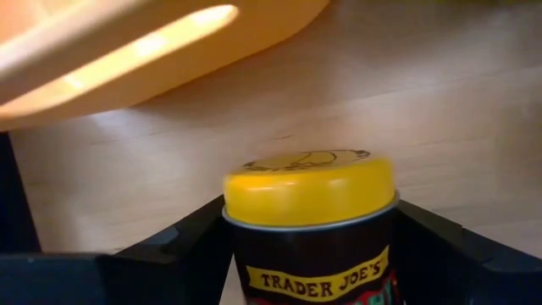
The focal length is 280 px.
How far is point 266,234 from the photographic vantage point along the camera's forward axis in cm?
6.8

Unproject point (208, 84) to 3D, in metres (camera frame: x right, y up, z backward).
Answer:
(-0.025, 0.028, -0.106)

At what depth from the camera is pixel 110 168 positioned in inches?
4.58

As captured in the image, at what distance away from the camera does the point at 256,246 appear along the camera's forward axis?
0.231ft

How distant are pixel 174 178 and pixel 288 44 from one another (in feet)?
0.23

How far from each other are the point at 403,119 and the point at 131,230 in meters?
0.12

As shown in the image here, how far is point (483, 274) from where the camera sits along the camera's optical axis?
0.181 feet

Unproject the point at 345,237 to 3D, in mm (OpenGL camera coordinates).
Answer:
(18, -20, -67)

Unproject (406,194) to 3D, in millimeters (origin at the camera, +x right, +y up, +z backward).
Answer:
(48, -14, -97)

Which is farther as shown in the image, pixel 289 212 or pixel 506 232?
pixel 506 232

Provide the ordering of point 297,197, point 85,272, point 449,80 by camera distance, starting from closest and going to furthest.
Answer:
point 85,272
point 297,197
point 449,80

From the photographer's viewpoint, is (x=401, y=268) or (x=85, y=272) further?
(x=401, y=268)

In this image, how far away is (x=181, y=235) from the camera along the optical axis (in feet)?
0.22

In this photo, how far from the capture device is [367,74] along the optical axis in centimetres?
9.5

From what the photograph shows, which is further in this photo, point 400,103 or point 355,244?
point 400,103

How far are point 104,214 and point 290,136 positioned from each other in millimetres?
88

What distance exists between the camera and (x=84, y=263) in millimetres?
35

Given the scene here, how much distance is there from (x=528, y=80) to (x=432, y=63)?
0.03 metres

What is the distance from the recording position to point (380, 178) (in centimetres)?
7.3

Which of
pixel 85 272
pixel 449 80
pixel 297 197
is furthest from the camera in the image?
pixel 449 80

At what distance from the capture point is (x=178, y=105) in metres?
0.11

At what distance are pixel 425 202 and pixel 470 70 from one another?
46 millimetres

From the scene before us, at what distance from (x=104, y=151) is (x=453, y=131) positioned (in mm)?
135
